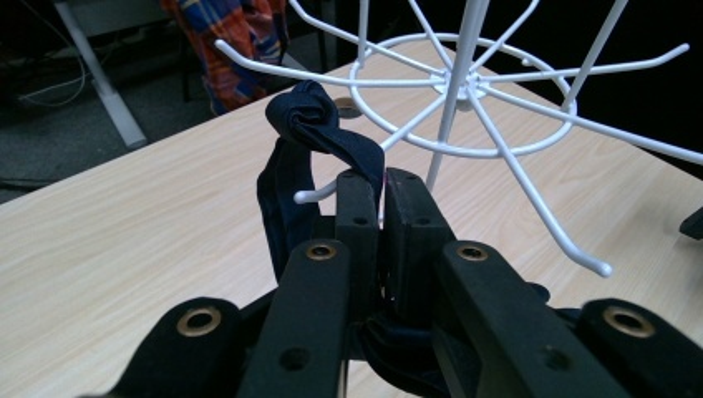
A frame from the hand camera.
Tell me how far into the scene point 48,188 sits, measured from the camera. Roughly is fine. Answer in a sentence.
From the lens, point 48,188 is about 15 inches away.
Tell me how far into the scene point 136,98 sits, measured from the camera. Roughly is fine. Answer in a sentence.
From the lens, point 136,98 is about 62 inches away.
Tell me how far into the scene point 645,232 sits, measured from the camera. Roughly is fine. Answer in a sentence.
From the lens, point 645,232 is about 15 inches away.
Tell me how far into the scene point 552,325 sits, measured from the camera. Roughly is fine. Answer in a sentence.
From the lens, point 552,325 is about 2 inches away.
